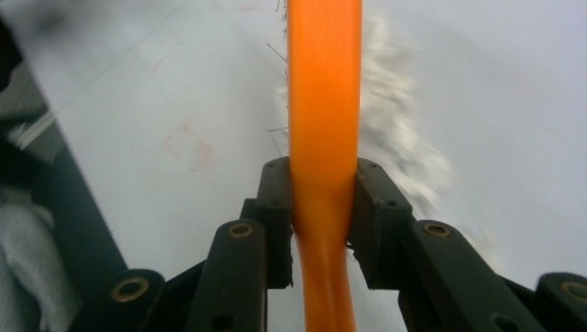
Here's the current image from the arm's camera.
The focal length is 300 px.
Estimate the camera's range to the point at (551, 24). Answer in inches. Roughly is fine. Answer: 9
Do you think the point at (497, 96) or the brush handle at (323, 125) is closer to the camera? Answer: brush handle at (323, 125)
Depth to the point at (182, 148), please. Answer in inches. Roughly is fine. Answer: 10
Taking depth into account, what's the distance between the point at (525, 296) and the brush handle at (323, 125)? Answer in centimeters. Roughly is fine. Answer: 6
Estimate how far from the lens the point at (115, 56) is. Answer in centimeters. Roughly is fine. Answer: 31
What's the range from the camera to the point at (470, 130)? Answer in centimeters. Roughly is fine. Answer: 21
